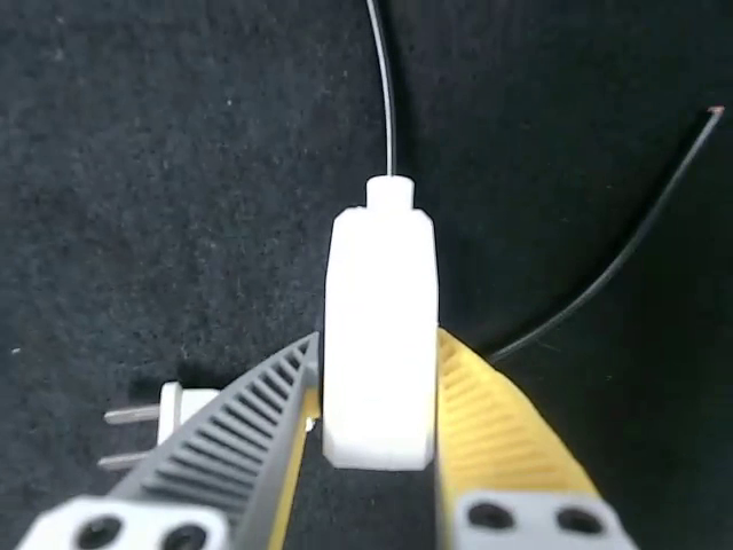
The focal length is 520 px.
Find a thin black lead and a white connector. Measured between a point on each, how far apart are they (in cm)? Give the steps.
Thin black lead: pixel (388, 93), depth ≈ 11.9 cm
White connector: pixel (378, 288), depth ≈ 10.4 cm
Offset in the image plane ≈ 4.4 cm
Depth offset = 11.9 - 10.4 = 1.5 cm
Distance = √(offset in the image plane² + depth offset²) = √(4.4² + 1.5²) = 4.6 cm
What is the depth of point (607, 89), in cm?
12.3
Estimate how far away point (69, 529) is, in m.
0.07
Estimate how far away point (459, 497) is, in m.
0.08
